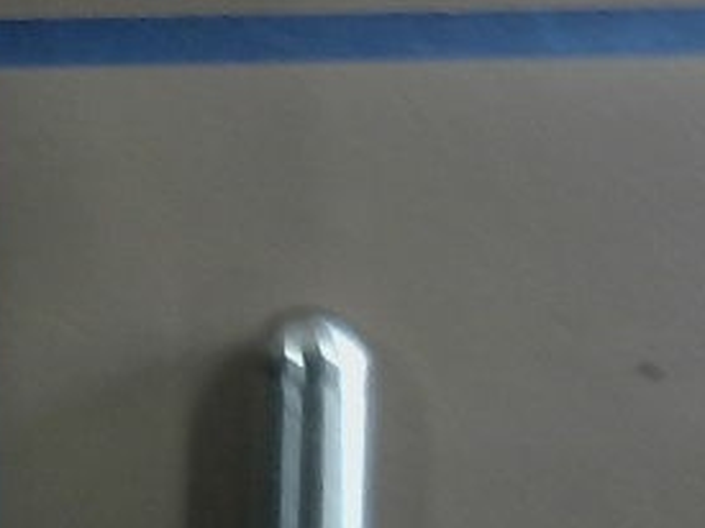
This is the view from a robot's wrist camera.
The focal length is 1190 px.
Is the spot at x=278, y=439 less than 380 millimeters from the camera?
a. Yes b. No
Answer:
a
the depth at the spot at x=670, y=416?
a. 117 millimeters b. 226 millimeters c. 61 millimeters
Answer:
b
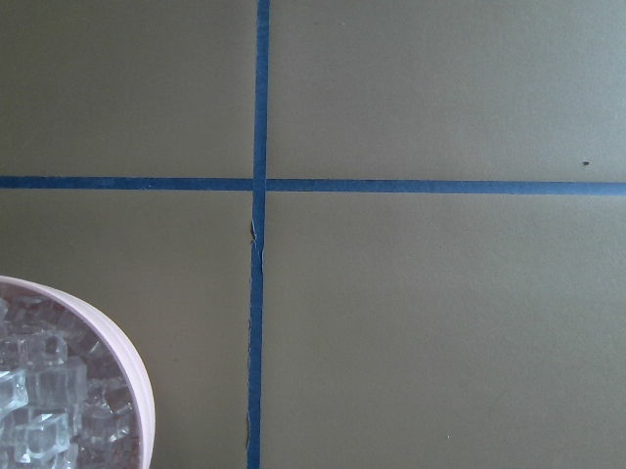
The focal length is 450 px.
Is the spot at x=63, y=431 less than 640 millimeters from the camera?
a. No b. Yes
Answer:
b
the depth at the spot at x=50, y=60?
a. 640 millimeters b. 368 millimeters
Answer:
b
